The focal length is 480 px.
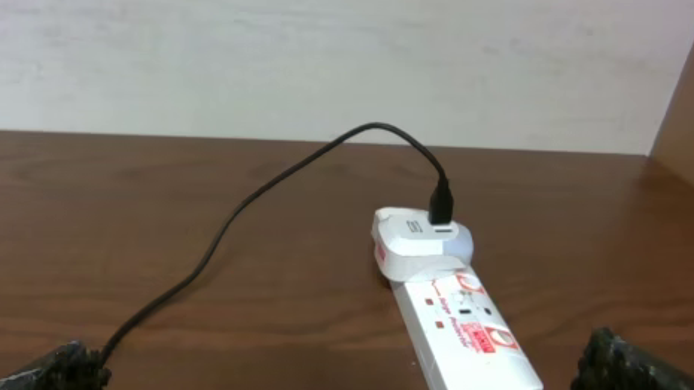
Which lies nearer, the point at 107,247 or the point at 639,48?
the point at 107,247

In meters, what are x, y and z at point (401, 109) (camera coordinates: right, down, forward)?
(0.070, -0.111, 0.633)

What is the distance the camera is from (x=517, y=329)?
364mm

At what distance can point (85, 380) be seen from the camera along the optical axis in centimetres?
8.5

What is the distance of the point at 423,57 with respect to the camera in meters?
0.603

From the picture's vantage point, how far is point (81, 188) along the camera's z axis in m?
0.482

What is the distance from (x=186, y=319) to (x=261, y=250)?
99 millimetres

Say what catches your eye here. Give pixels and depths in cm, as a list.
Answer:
- white adapter [417, 238]: 34.8 cm

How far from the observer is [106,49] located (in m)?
0.538

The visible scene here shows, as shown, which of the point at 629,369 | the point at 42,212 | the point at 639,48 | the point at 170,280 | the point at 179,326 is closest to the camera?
the point at 629,369

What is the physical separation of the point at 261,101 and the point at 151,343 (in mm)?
355

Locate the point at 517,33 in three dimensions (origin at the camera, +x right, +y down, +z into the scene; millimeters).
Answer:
(210, -199, 608)

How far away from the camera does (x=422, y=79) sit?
2.024 ft

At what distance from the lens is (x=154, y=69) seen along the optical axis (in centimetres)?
55.7

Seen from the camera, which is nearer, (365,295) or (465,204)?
(365,295)

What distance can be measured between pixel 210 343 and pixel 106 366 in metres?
0.065

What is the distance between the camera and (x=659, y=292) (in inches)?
16.64

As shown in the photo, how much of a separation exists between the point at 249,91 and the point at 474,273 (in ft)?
1.155
